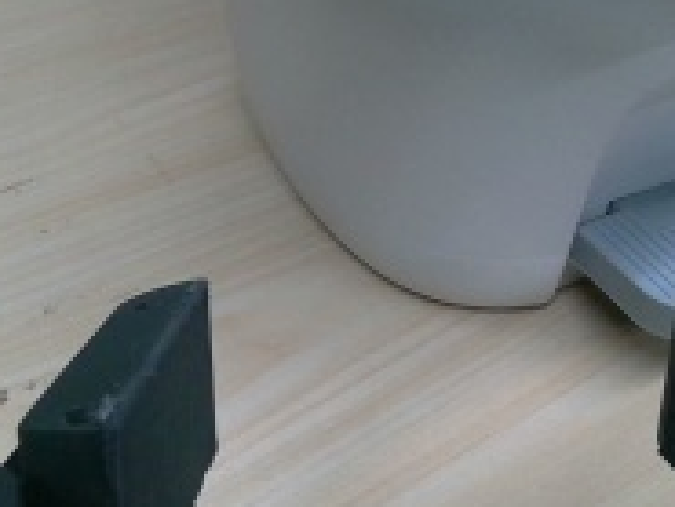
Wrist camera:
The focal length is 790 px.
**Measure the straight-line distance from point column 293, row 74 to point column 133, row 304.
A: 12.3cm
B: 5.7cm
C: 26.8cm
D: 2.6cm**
A: 12.3cm

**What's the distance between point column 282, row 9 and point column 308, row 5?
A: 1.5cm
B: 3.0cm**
A: 1.5cm

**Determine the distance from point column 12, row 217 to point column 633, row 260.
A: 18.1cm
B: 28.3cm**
A: 18.1cm

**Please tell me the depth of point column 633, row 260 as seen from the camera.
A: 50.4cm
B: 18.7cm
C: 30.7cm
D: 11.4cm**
B: 18.7cm

